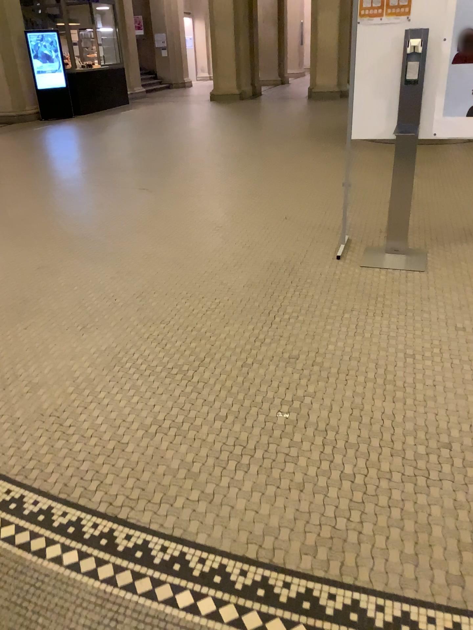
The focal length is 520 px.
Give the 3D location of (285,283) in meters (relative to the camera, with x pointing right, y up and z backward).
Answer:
(0.31, 0.15, -3.21)

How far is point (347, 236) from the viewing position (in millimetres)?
3834

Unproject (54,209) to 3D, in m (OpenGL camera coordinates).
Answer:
(-1.70, 0.93, -4.88)

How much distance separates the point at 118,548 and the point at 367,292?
203 cm

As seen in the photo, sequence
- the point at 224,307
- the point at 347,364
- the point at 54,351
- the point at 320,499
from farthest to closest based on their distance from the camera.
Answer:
the point at 224,307
the point at 54,351
the point at 347,364
the point at 320,499

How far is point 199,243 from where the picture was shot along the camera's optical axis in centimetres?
390

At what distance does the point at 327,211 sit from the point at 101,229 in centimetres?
190

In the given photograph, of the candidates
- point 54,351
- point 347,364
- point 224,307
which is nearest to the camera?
point 347,364

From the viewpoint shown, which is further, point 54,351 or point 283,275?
point 283,275

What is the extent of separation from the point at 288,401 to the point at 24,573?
1114 mm

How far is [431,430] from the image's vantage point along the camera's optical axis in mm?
1938

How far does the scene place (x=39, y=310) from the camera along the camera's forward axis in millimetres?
3020

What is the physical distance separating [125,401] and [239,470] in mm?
638

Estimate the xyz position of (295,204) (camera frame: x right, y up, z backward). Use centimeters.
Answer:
(53, 91, -458)

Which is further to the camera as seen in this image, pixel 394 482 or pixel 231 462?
pixel 231 462

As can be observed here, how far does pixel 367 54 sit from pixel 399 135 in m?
0.51

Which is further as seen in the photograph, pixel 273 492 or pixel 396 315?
pixel 396 315

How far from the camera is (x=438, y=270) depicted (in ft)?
10.6

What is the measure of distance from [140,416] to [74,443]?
10.7 inches

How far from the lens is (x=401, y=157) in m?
3.25

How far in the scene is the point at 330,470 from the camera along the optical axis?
1.78 metres

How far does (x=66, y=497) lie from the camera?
173 cm

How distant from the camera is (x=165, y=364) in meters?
2.44
